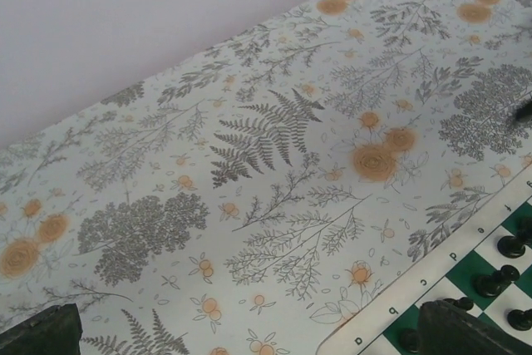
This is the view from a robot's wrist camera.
1. how far left or right do the fingers have to go to be in line with the chessboard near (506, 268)
[inches]
right: 7.5
2. gripper has to go left to reach the small black pawn near (521, 318)?
no
3. By how much should the gripper move forward to bring its tips level with the chessboard (inches)?
5.6
